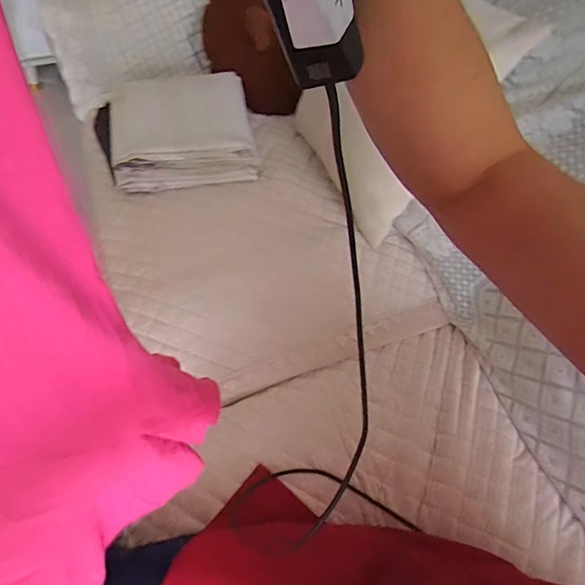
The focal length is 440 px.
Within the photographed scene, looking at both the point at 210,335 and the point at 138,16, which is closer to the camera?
the point at 210,335

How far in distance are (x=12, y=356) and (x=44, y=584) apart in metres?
0.234

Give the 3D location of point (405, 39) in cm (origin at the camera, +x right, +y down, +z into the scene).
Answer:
(5.7, -12.8, 22.4)

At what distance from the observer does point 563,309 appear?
25.6 cm

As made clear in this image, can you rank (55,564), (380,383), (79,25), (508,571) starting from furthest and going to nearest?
(79,25), (380,383), (508,571), (55,564)

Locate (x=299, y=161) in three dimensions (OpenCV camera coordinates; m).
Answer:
(0.015, -0.277, 0.935)

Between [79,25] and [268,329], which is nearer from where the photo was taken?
[268,329]

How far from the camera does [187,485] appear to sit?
425mm

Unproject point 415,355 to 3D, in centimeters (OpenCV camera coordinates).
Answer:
(20.3, 10.3, 72.7)

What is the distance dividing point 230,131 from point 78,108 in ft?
1.647

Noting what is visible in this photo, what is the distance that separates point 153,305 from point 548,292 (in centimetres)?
60.1

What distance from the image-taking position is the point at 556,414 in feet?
1.928

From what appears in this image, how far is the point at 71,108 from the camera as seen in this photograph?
45.08 inches

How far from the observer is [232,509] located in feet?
1.785

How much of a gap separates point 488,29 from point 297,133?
1.519 ft

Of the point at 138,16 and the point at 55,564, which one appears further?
the point at 138,16

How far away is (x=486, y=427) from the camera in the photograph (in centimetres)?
63.1

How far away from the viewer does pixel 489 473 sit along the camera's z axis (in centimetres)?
59.6

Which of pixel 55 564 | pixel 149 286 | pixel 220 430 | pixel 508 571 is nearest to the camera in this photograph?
pixel 55 564

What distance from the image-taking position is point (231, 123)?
36.42 inches

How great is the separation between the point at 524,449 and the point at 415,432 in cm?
15.0

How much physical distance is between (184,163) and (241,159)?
0.110m

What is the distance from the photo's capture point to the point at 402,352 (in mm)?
730
